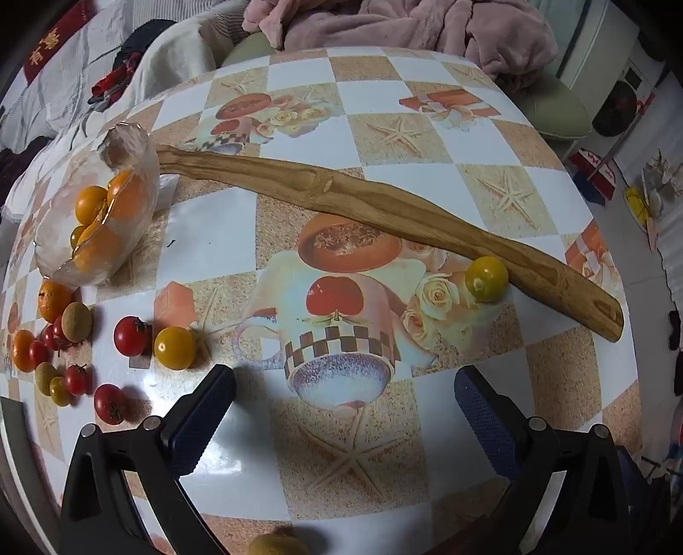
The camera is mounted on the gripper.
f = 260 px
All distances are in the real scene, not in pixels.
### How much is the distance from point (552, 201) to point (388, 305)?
about 15.8 cm

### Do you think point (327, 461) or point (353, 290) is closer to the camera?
point (327, 461)

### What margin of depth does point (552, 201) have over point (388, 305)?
about 2.3 cm

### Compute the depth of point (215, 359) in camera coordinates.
about 11.3 cm

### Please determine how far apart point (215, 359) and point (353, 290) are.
about 7.5 cm

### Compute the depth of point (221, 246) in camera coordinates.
about 13.4 cm

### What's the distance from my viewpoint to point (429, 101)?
about 18.0 cm

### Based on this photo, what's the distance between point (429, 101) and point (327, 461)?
about 26.9 cm

